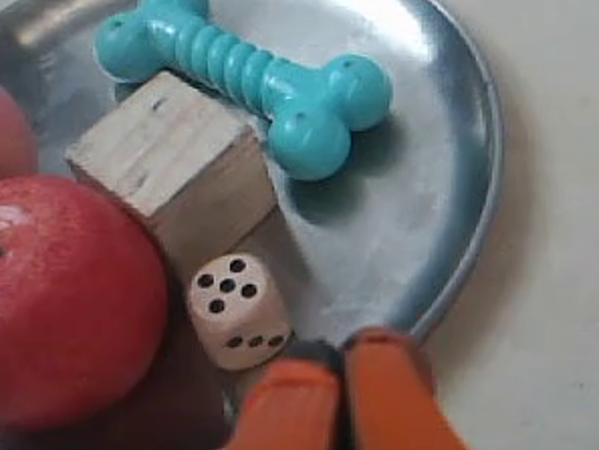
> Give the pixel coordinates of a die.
column 236, row 307
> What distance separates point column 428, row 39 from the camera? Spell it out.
forty-one centimetres
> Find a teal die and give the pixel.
not found
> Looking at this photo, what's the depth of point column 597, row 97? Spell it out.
thirty-nine centimetres
